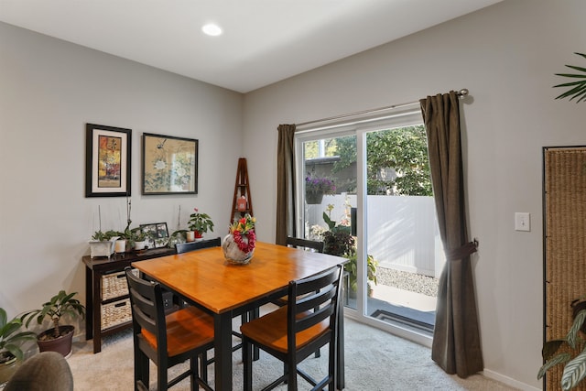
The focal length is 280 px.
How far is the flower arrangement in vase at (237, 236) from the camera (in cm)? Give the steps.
Edges: (247, 213), (234, 263)
Real size ≈ 34.8 cm
Apparent size = √((247 - 234)² + (263 - 213)²) = 52 px
Distance = focal length × real size / apparent size = 280 × 34.8 / 52 = 187.4 cm
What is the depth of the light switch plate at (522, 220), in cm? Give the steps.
Edges: (522, 212), (522, 231)
Real size ≈ 13.5 cm
Apparent size = 231 - 212 = 19 px
Distance = focal length × real size / apparent size = 280 × 13.5 / 19 = 198.9 cm
